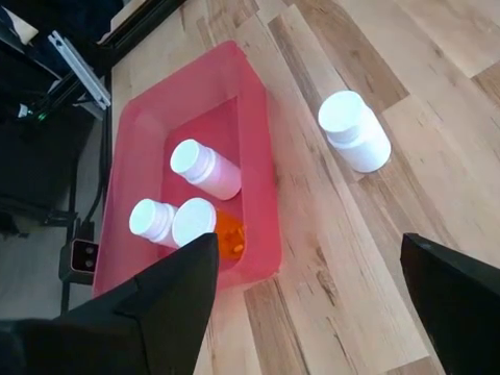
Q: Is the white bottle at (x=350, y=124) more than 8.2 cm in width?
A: no
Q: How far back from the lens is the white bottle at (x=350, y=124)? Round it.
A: Maybe 24 cm.
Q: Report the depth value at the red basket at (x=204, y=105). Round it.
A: 44 cm from the camera.
